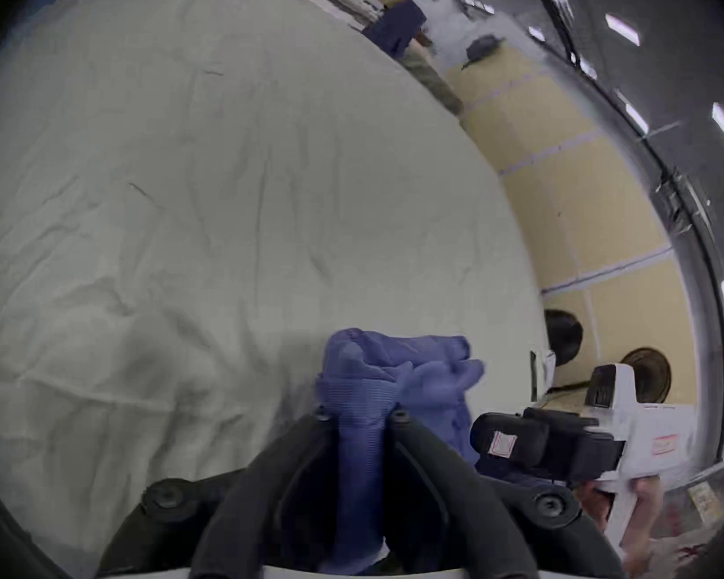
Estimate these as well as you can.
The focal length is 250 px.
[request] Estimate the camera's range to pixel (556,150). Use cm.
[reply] 131.0 centimeters.
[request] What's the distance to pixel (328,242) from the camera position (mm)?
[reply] 238 millimeters.
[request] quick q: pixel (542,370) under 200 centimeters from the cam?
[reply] Yes.
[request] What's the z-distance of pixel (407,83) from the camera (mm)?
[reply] 634 millimeters.
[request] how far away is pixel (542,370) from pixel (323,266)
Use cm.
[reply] 93.7 centimeters.
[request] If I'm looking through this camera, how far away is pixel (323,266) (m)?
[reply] 0.226 meters.
